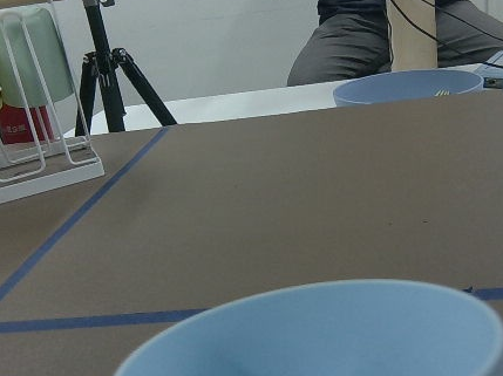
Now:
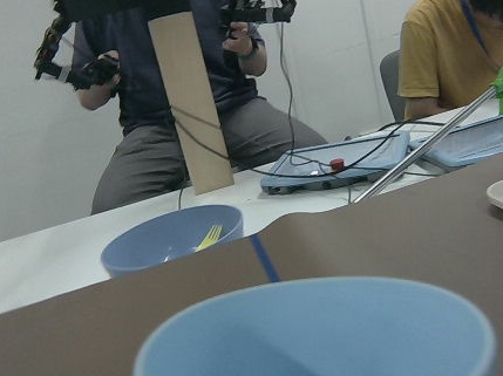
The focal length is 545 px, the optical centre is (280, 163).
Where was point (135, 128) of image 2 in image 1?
[334, 15]
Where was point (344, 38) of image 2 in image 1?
out of view
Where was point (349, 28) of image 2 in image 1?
out of view
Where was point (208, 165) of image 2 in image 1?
[415, 52]
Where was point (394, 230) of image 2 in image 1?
out of view
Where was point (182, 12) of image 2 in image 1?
out of view
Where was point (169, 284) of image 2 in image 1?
[422, 112]
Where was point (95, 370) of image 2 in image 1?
[367, 157]
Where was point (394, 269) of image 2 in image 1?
out of view
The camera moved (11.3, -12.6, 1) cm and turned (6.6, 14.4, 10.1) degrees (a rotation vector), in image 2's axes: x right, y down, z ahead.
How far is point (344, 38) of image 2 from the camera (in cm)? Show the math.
In image 1: out of view, so can't triangulate
Depth: about 257.7 cm
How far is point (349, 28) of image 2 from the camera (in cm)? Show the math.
In image 1: out of view, so can't triangulate
Depth: about 257.2 cm
